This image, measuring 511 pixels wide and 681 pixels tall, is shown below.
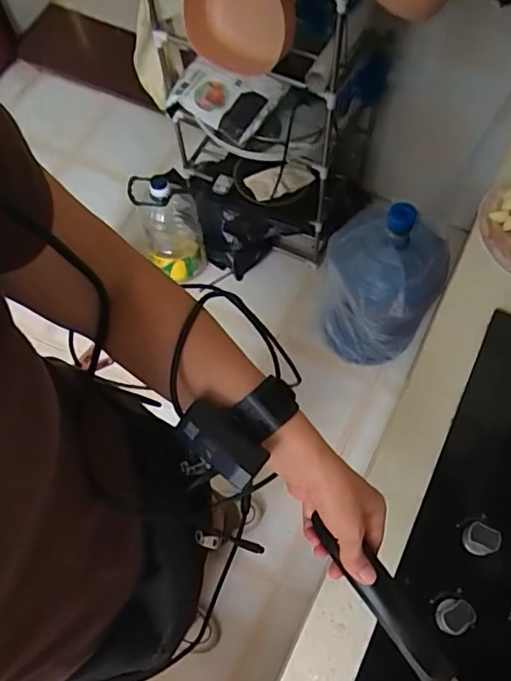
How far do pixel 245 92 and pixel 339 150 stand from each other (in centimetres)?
25.3

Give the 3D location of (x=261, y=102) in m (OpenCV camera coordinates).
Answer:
(0.018, -0.533, 1.318)

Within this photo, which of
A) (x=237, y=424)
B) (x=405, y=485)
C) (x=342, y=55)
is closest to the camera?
(x=237, y=424)

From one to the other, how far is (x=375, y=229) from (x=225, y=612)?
970mm

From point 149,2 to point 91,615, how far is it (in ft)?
3.95

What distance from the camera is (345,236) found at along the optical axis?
4.388 feet

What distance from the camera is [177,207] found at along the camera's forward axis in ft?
5.40

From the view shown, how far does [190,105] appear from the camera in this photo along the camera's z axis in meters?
1.36

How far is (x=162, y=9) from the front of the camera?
1.23m

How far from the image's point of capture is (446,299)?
824 millimetres

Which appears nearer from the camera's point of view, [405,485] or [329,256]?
[405,485]

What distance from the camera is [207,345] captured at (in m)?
0.42

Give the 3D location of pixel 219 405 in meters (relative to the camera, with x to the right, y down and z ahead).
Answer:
(-0.027, 0.051, 0.418)

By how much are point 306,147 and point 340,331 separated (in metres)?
0.45

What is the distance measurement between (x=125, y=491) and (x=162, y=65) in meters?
1.16

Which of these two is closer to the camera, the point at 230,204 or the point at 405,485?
the point at 405,485

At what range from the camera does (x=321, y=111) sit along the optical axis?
53.59 inches

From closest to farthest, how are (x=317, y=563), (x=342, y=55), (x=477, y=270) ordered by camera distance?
(x=477, y=270), (x=342, y=55), (x=317, y=563)

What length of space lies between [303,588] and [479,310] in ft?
2.80

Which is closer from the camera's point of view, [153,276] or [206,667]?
[153,276]

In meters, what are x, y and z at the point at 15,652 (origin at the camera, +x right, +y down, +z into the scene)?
(-0.147, 0.190, 0.318)

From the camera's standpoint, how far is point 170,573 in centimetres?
49.1

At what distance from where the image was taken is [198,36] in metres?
1.31
